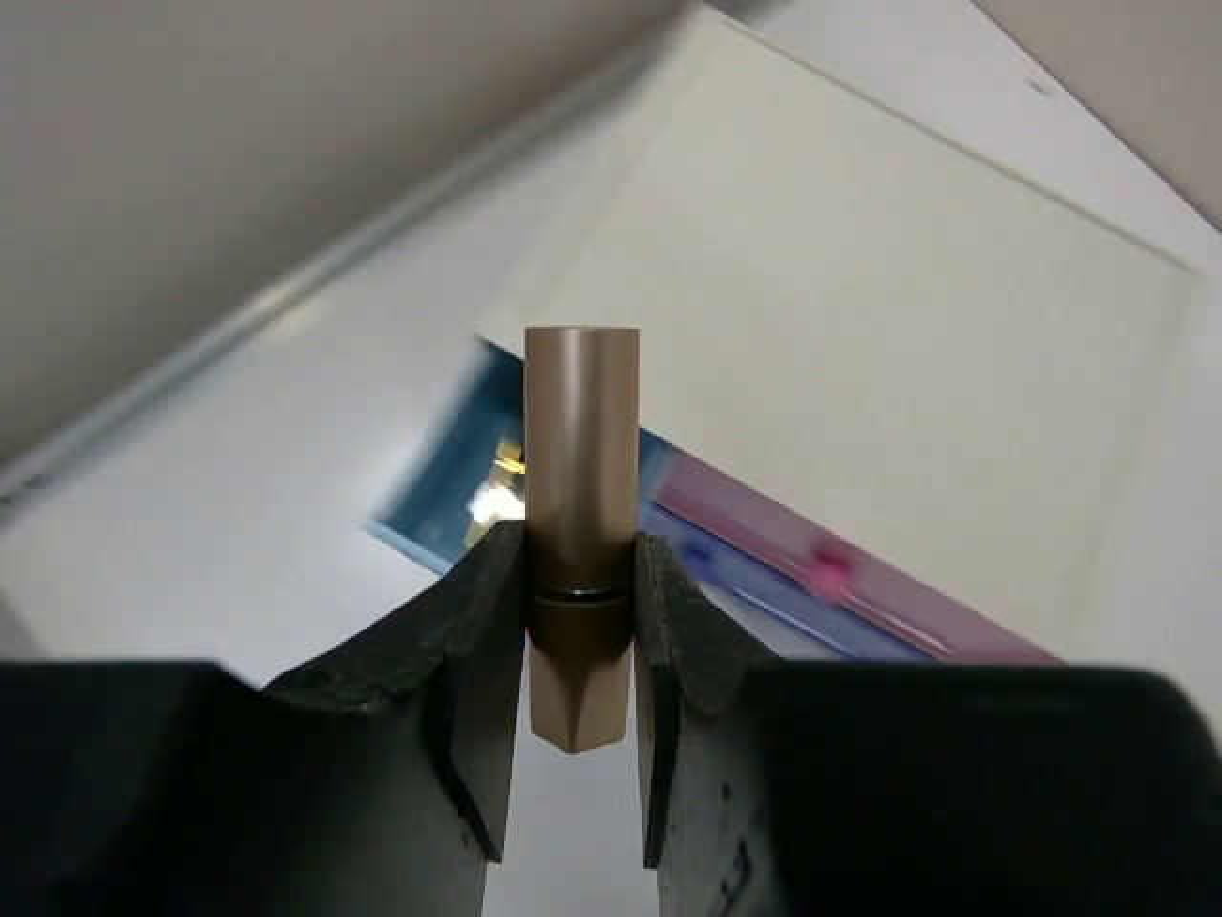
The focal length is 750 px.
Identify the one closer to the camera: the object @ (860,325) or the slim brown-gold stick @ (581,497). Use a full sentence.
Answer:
Of the object @ (860,325) and the slim brown-gold stick @ (581,497), the lower depth value goes to the slim brown-gold stick.
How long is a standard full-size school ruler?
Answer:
About 30 centimetres
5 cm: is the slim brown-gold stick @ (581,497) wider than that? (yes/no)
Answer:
no
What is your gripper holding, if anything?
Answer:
It is holding a shiny brown-gold tube between its two dark fingers.
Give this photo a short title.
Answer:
Brown-gold tube in a gripper
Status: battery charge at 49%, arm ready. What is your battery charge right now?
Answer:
49%
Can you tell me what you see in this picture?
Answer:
Two dark gripper fingers hold a shiny brown-gold tube above a white surface with a cream panel and blue, pink and purple strips.
